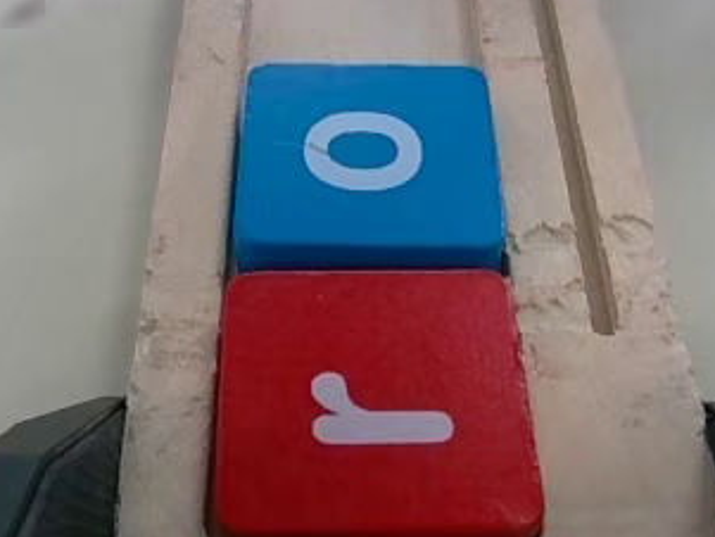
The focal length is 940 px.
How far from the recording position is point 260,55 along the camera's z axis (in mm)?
140

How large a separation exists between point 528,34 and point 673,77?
0.082 ft

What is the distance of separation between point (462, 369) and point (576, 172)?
0.128 ft

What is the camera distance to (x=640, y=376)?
100 mm

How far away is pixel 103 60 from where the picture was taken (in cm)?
15.3

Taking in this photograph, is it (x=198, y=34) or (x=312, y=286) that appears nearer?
(x=312, y=286)

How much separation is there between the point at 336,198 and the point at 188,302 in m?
0.02

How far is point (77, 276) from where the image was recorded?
12.3cm

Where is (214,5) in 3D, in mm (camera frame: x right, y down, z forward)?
(-21, -39, 145)

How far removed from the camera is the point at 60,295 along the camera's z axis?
0.12 meters

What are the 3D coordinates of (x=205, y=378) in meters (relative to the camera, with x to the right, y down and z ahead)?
(-0.016, 0.012, 0.097)

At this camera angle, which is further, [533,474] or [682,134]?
[682,134]

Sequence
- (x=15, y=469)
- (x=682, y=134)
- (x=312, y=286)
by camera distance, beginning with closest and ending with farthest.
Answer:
(x=15, y=469), (x=312, y=286), (x=682, y=134)

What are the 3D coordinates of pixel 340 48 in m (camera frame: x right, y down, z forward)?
(-0.002, -0.032, 0.141)

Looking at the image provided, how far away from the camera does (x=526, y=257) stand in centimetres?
11.1

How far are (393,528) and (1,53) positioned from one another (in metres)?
0.11

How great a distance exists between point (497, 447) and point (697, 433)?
0.02m

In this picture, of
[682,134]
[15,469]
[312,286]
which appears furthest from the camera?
[682,134]

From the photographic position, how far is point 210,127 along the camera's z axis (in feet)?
0.42

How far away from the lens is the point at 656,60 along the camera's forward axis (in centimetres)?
15.0

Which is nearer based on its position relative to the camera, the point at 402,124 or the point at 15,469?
the point at 15,469

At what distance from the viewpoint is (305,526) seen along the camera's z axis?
0.08m
